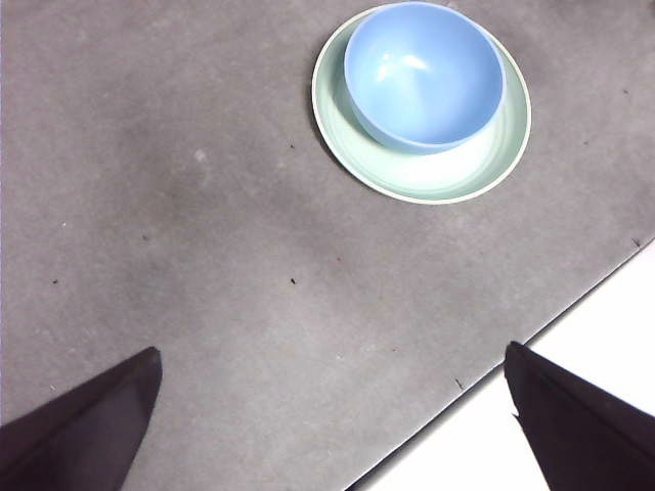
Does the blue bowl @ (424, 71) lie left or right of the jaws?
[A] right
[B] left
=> [A] right
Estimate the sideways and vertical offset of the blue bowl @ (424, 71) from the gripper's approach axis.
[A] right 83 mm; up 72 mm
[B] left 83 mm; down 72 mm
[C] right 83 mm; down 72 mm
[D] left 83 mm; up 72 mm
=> [A] right 83 mm; up 72 mm
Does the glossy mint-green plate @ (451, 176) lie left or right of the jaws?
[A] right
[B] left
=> [A] right
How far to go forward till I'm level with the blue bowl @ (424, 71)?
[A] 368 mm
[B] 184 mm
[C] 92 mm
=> [A] 368 mm
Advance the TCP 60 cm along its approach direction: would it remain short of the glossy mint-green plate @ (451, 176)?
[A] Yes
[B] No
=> [B] No
